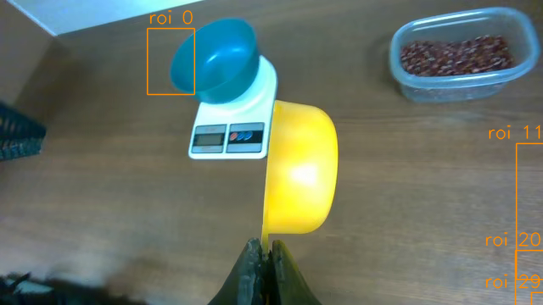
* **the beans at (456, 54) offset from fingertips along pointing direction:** 14 in.
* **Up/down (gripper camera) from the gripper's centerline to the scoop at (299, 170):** Up.
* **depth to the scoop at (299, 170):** 4 in.
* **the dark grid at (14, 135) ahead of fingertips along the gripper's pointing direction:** 7 in.
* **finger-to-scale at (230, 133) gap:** 16 in.
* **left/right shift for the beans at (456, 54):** 10 in to the right.
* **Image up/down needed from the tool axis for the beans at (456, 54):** Up.
